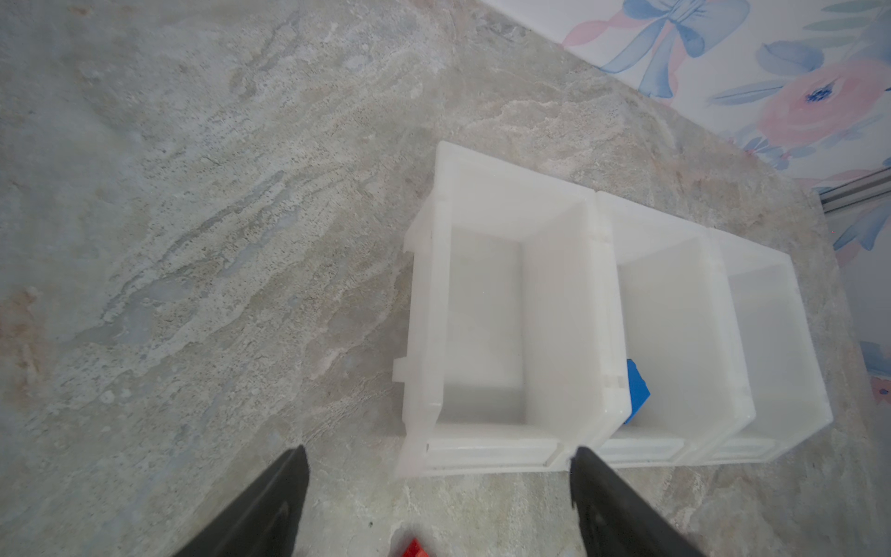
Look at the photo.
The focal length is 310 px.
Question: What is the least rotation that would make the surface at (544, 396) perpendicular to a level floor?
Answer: 0°.

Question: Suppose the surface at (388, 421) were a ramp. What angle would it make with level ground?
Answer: 0°.

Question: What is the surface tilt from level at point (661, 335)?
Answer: 88°.

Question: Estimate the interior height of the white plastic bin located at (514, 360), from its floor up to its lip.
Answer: 7.7 centimeters.

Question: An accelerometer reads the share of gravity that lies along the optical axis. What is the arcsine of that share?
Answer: 63°.

